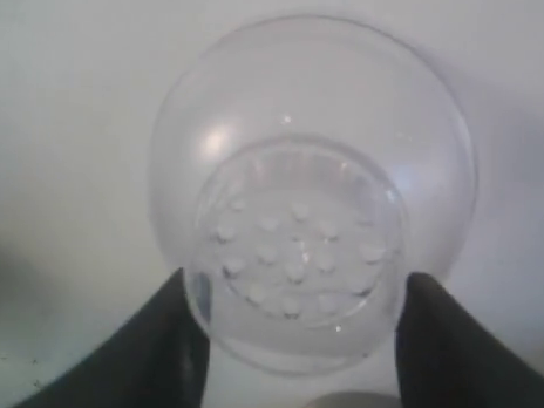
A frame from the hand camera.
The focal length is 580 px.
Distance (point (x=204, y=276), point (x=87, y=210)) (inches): 3.5
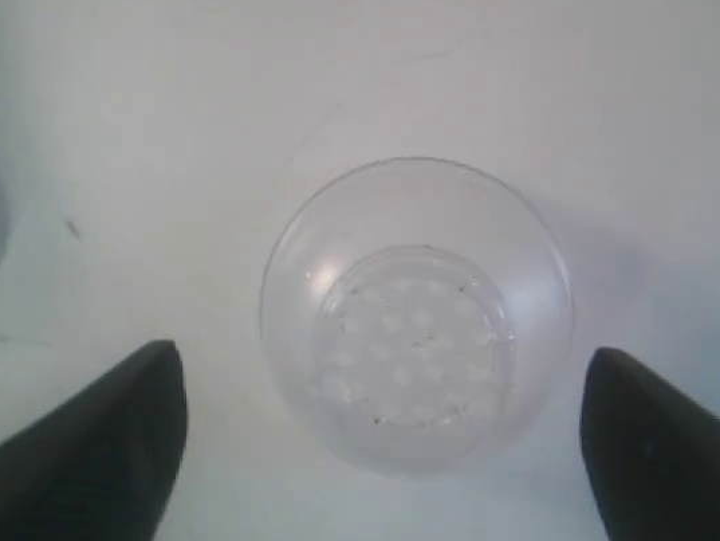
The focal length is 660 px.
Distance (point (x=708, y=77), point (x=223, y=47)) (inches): 5.5
